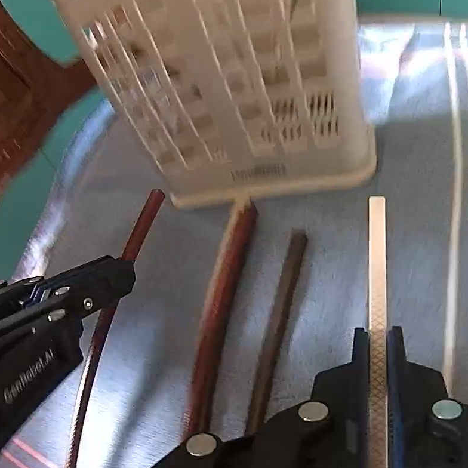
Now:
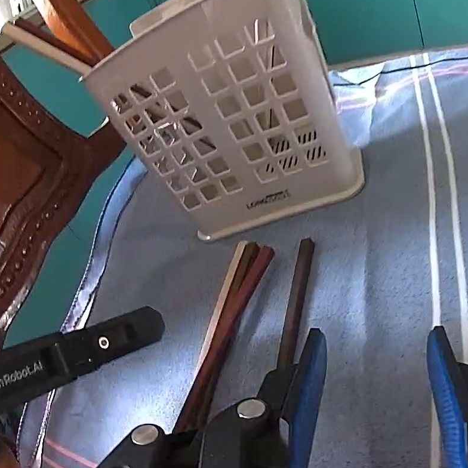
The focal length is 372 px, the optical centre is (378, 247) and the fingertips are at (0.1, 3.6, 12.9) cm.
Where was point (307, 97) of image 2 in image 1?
[330, 57]
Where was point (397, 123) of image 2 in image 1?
[424, 104]
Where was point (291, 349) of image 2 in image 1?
[273, 358]
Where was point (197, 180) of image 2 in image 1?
[176, 136]
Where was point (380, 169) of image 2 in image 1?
[396, 157]
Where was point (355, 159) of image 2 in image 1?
[369, 138]
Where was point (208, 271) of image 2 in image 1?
[177, 247]
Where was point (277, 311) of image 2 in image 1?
[257, 318]
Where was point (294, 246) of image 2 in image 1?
[284, 234]
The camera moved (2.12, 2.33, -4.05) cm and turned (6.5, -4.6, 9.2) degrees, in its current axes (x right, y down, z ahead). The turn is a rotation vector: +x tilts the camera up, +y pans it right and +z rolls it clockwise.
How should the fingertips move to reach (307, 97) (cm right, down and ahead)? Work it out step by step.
Same point in image 1: (330, 57)
Lens distortion: significant, but it mostly cancels in the depth
Corrected for the turn = (330, 57) rotated by (-6.5, 4.6, -9.2) degrees = (337, 116)
Parallax in x = 337 − 307 = 30 px
Pixels from centre = 337 − 378 = -41 px
Depth = (focal length × move right − pixels from centre × move ahead) ÷ parallax = (372 × 2.12 − (-41) × (-4.05)) ÷ 30 = (788.64 − 166.05) ÷ 30 = 622.59 ÷ 30 = 20.8 cm
Right of the camera ≈ -4.3 cm
Down from the camera ≈ -9.0 cm
Offset = (right, down, depth) − fingertips = (-4.3, -9.0, 20.8) − (0.1, 3.6, 12.9) = (-4.4, -12.6, 7.9) cm
Between the fingers? no
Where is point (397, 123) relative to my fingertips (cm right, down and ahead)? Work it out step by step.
Same point in image 1: (424, 104)
Lens distortion: small
Corrected for the turn = (424, 104) rotated by (-6.5, 4.6, -9.2) degrees = (433, 142)
Parallax in x = 433 − 397 = 36 px
Pixels from centre = 433 − 378 = 55 px
Depth = (focal length × move right − pixels from centre × move ahead) ÷ parallax = (372 × 2.12 − 55 × (-4.05)) ÷ 36 = (788.64 − (-222.75)) ÷ 36 = 1011.39 ÷ 36 = 28.1 cm
Right of the camera ≈ 1.5 cm
Down from the camera ≈ -9.7 cm
Offset = (right, down, depth) − fingertips = (1.5, -9.7, 28.1) − (0.1, 3.6, 12.9) = (1.4, -13.3, 15.2) cm
Between the fingers? no
